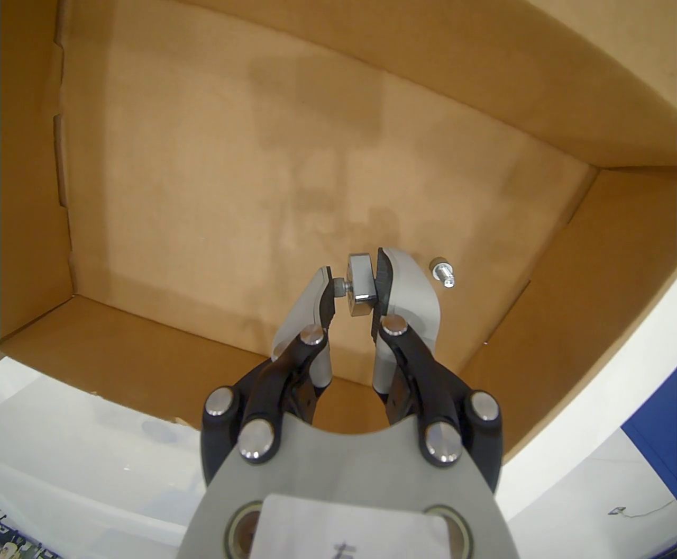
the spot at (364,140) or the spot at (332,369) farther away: The spot at (332,369).
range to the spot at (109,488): 30.9 cm.
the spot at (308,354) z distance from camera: 8.3 cm.
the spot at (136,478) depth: 30.6 cm.
